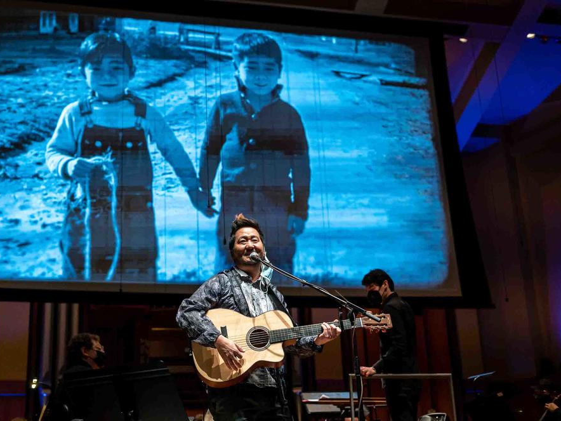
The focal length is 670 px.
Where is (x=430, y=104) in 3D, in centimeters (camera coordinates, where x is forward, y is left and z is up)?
(825, -185, 131)

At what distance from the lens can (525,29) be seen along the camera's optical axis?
355 inches

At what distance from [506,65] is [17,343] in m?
7.57

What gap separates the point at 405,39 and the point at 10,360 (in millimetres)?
6454

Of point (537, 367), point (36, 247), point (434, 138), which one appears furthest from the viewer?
point (537, 367)

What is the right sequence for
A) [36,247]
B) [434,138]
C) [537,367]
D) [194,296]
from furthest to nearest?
[537,367] → [434,138] → [36,247] → [194,296]

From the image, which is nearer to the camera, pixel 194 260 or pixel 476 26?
pixel 194 260

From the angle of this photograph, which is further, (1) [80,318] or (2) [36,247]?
(1) [80,318]

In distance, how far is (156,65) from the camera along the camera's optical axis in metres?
7.59

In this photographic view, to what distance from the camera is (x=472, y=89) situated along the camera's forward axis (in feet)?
32.4

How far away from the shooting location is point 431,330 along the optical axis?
371 inches

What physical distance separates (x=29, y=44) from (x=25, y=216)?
2074 millimetres

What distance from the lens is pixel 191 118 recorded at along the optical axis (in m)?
7.43

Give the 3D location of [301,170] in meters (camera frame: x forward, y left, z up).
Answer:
(7.52, -0.23, 0.45)

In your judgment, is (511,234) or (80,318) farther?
(511,234)

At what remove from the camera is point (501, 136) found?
11.0m

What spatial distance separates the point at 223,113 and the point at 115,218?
5.63ft

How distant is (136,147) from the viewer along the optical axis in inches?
283

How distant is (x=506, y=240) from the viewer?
10.7 m

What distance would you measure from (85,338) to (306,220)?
3.04m

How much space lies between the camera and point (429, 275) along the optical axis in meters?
7.44

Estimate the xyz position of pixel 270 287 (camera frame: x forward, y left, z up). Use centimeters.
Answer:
(378, 6, -44)

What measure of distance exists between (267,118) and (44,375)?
13.8 feet
